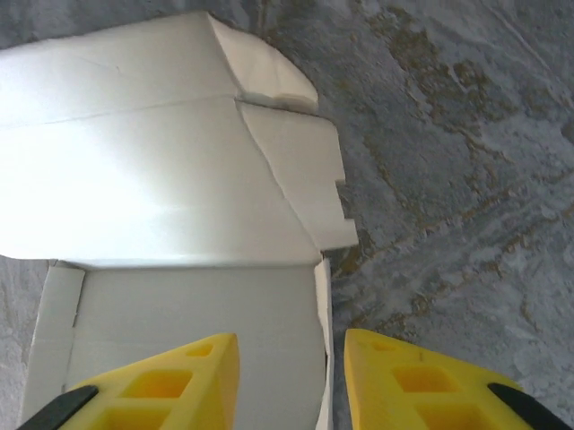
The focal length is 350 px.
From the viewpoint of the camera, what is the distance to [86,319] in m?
0.259

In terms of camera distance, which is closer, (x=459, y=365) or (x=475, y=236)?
(x=459, y=365)

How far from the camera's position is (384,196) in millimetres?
228

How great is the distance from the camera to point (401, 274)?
0.215 metres

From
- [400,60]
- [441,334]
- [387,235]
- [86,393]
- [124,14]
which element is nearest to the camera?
[86,393]

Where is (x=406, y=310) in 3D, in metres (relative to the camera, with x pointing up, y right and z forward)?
(-0.057, 0.071, 0.210)

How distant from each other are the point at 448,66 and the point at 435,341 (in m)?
0.177

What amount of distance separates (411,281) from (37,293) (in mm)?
316

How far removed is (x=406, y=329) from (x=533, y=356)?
0.065 metres

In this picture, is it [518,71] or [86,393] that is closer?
[86,393]

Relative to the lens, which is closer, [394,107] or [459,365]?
[459,365]

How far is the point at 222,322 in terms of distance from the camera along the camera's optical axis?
240 millimetres

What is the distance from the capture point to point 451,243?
0.687ft

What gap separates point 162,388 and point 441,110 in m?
0.225

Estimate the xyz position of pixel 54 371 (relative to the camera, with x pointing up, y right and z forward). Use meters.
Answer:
(-0.115, -0.172, 0.254)

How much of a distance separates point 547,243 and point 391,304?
9.3 centimetres

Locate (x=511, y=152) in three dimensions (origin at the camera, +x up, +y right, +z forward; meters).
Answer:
(0.038, 0.134, 0.209)

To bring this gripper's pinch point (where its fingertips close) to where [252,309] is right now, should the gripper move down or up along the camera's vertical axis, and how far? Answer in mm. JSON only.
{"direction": "down", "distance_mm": 28}

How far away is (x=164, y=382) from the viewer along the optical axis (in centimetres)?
7.3

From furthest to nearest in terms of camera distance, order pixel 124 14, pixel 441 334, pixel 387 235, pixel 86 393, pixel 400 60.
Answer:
pixel 124 14 > pixel 400 60 > pixel 387 235 > pixel 441 334 > pixel 86 393

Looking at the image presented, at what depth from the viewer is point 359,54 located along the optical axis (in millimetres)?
255

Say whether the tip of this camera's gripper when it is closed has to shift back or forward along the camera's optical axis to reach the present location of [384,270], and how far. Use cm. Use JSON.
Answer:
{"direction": "forward", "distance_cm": 12.6}

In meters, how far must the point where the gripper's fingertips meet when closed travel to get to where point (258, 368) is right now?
0.155

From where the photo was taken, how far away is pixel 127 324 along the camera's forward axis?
9.94 inches

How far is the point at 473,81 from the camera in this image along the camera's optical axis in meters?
0.224

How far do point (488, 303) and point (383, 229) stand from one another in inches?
2.83

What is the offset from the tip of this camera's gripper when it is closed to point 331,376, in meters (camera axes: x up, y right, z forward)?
(-0.063, 0.025, 0.119)
